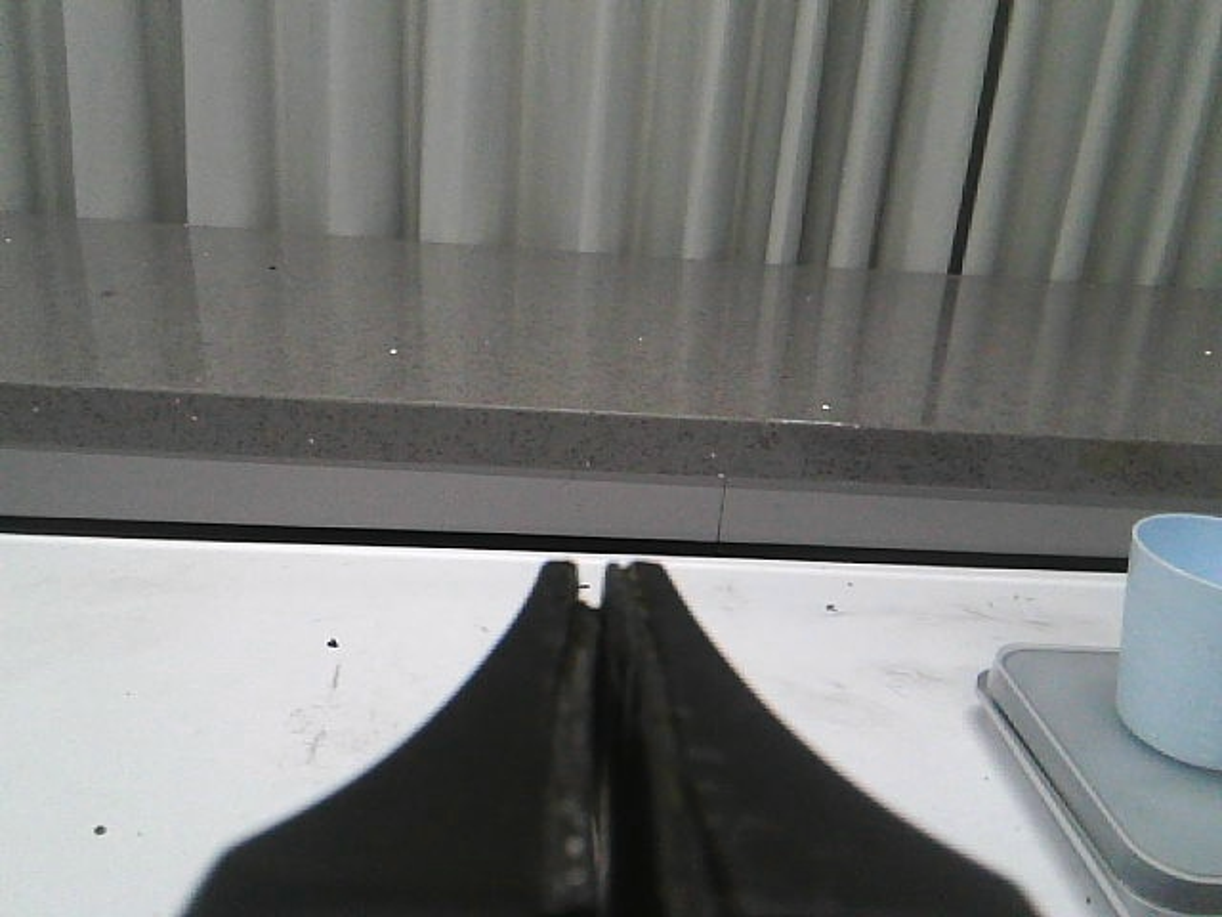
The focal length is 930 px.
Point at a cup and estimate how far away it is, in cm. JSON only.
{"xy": [1169, 682], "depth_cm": 36.8}
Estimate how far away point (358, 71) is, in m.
1.06
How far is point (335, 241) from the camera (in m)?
1.08
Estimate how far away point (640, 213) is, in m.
1.18
